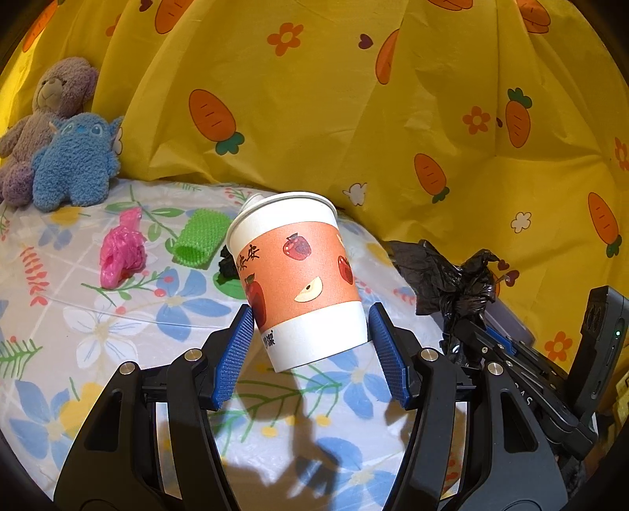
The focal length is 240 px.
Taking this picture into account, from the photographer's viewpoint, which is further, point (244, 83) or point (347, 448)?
point (244, 83)

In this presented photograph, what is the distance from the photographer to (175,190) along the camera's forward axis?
1.292 ft

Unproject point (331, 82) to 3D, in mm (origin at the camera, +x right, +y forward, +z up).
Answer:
(35, 353, 301)

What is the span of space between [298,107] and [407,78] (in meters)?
0.29

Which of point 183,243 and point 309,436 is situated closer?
point 309,436

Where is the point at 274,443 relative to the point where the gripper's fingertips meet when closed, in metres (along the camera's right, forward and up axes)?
(-0.029, 0.013, -0.119)

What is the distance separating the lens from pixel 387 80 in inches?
13.63

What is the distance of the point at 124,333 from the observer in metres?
0.16

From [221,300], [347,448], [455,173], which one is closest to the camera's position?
[347,448]

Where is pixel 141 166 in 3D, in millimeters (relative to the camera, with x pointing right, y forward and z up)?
(-312, 339, 155)

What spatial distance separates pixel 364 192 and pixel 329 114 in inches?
7.51

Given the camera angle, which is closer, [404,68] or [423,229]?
[404,68]

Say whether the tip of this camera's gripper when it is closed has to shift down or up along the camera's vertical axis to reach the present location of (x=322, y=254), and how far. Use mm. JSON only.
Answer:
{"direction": "up", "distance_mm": 33}

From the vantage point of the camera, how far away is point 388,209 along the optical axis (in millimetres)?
601

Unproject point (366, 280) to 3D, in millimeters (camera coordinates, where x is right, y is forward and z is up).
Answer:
(92, 389, -51)

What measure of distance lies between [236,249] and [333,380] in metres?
0.18

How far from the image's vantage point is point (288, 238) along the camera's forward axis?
10.5 cm

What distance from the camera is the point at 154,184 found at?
1.241ft

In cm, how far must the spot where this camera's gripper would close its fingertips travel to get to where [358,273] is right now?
27.8

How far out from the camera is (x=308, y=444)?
0.15m

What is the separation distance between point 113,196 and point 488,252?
1.737 feet

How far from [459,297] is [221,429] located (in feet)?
0.75

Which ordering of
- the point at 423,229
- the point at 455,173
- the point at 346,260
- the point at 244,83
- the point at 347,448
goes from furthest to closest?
the point at 423,229 > the point at 455,173 > the point at 244,83 > the point at 347,448 > the point at 346,260

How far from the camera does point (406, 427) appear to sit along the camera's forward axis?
0.19 metres

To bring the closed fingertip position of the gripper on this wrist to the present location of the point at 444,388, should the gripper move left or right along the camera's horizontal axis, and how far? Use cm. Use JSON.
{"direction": "right", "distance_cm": 4.0}

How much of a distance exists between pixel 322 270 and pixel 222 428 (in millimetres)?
153

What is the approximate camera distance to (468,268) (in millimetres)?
175
